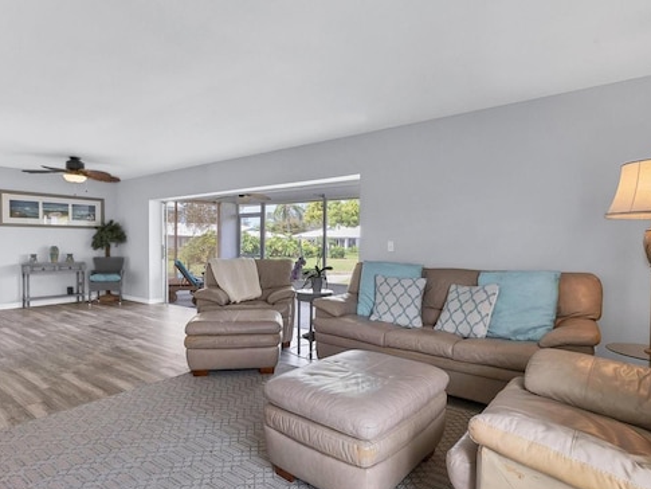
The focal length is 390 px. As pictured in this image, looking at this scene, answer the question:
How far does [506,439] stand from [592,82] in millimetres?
3083

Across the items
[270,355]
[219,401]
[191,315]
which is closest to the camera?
[219,401]

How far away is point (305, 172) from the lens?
16.7 feet

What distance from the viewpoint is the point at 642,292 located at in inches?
115

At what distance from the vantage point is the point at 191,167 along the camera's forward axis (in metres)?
6.76

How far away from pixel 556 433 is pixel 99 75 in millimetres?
3614

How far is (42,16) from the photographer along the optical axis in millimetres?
2294

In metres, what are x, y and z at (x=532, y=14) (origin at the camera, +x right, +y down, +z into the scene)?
(1.15, -1.27, 2.14)

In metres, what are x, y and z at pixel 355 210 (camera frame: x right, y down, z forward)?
(0.56, -0.63, 7.20)

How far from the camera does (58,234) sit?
24.8 feet

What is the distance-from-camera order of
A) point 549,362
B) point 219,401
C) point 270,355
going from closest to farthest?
point 549,362, point 219,401, point 270,355

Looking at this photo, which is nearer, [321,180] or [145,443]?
[145,443]

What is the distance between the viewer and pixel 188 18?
2244 millimetres

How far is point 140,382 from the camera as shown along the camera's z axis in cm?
341

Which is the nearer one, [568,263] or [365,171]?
[568,263]

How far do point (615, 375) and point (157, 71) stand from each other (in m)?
3.45

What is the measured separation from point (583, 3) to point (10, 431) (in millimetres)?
4232

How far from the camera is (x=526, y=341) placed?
2835 mm

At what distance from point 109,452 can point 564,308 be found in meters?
3.32

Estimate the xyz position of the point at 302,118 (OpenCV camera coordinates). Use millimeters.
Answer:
(-229, -1285, 4008)

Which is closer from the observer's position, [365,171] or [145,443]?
[145,443]

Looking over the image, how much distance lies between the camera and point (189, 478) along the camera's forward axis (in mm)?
2011

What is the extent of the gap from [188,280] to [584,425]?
22.0 feet
